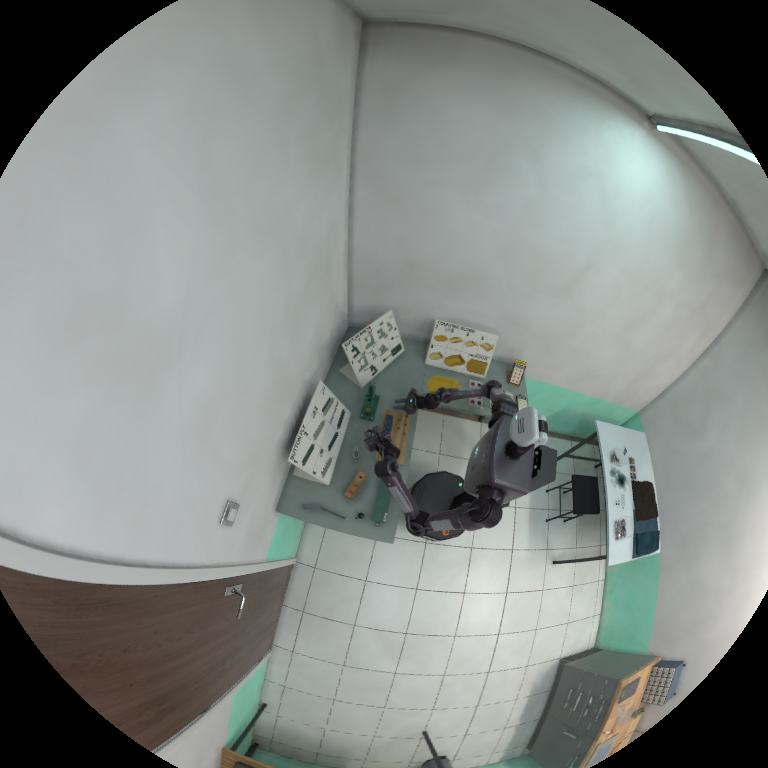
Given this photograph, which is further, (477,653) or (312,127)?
(477,653)

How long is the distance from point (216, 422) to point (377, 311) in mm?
1306

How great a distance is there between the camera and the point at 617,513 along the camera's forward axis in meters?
1.185

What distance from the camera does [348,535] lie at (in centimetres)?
173.3

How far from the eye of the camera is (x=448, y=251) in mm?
1243

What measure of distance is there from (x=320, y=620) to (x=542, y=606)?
1828 millimetres

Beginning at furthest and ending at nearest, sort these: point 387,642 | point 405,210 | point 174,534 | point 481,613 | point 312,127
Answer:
point 481,613, point 387,642, point 405,210, point 312,127, point 174,534

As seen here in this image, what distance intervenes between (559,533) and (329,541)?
6.692 feet

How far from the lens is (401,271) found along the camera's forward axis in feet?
4.622

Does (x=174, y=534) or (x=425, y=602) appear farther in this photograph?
(x=425, y=602)

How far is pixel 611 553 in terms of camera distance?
102.1cm

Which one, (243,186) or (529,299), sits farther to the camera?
(529,299)

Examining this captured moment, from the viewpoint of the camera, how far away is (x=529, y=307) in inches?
54.23

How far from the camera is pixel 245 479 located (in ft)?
2.576

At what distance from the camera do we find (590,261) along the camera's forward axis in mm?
1008

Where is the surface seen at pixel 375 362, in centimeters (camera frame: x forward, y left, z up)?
(157.5, 5.1, 12.9)

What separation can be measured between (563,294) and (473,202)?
0.752 meters

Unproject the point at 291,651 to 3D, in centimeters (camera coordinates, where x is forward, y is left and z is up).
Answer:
(111.4, 67.8, -195.9)

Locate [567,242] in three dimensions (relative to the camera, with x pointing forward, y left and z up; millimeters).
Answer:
(985, -948, 731)

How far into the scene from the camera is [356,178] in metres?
1.002

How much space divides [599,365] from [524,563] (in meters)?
1.724

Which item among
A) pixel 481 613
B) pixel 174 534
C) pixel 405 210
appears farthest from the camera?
pixel 481 613

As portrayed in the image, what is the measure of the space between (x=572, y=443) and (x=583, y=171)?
8.532ft
